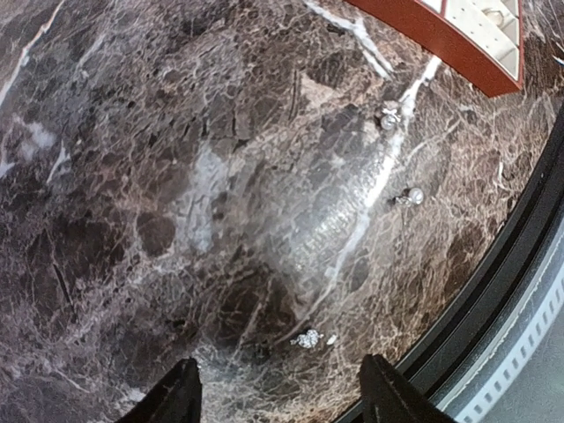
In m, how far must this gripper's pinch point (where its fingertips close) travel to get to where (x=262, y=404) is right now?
0.049

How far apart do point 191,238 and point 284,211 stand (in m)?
0.037

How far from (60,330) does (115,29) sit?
5.18 inches

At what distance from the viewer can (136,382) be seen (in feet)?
0.367

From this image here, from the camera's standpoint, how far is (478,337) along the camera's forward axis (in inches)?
5.76

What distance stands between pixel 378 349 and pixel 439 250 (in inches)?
2.24

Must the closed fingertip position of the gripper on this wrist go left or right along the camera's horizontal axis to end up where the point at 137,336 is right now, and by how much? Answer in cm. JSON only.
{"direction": "left", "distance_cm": 6.0}

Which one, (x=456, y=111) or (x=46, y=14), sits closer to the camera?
(x=46, y=14)

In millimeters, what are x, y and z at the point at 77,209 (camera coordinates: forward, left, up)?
(102, 78, 1)

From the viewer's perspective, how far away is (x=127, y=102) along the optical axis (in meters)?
0.103

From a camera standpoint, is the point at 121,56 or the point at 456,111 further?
the point at 456,111

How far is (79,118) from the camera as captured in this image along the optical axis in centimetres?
9.9

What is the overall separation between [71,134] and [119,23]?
0.051 metres

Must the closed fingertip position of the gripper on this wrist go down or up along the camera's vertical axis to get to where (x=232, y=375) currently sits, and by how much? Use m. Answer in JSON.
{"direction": "down", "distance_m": 0.018}

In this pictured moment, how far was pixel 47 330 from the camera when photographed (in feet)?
0.336

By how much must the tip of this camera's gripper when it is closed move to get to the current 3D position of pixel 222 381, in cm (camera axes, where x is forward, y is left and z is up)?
(2.7, 2.6, -2.1)

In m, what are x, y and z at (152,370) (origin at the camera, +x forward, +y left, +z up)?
(0.113, 0.053, -0.069)

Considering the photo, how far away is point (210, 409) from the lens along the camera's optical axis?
11.9 centimetres

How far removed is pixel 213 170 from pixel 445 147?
0.358 feet

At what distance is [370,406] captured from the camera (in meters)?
0.075

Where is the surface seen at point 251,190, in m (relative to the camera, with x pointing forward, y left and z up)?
(0.115, 0.009, 0.008)

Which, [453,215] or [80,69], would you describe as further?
[453,215]

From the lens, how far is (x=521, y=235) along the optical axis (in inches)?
5.77

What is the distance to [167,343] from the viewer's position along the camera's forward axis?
0.113 meters

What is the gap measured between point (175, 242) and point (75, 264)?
0.045m
